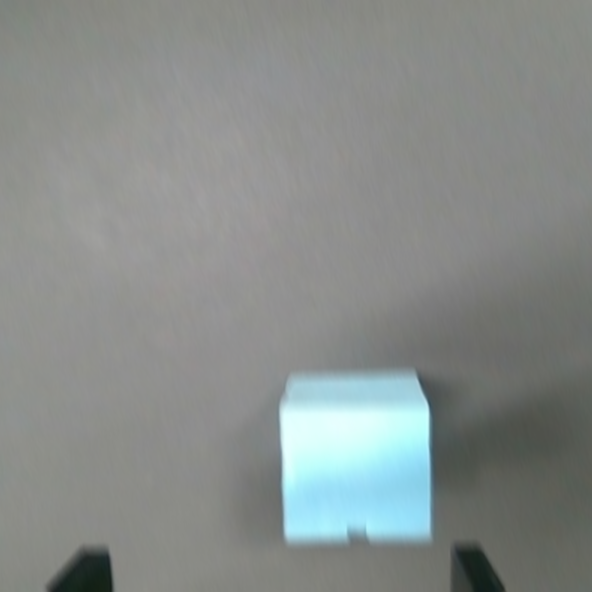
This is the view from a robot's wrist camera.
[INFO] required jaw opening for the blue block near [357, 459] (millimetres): 58
